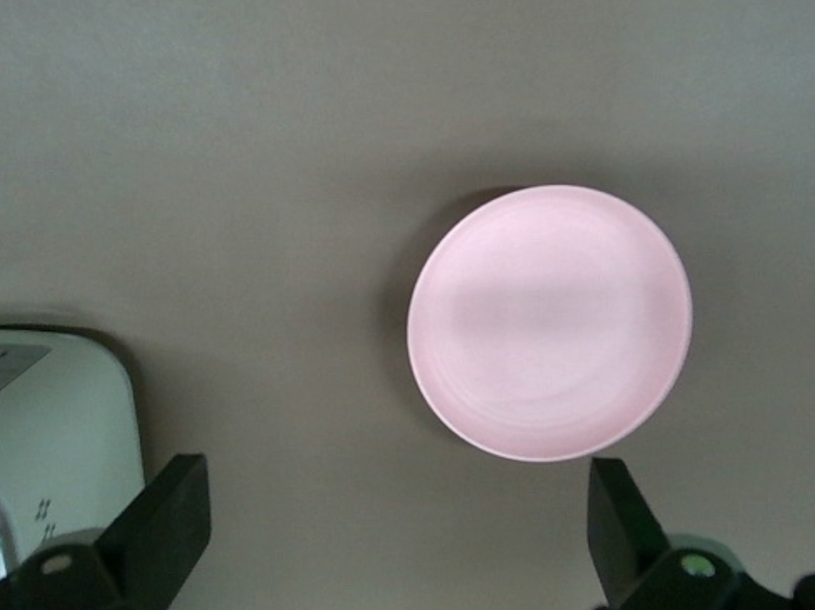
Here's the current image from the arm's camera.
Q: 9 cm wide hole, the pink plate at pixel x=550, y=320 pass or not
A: No
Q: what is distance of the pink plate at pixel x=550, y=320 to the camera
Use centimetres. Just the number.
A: 46.3
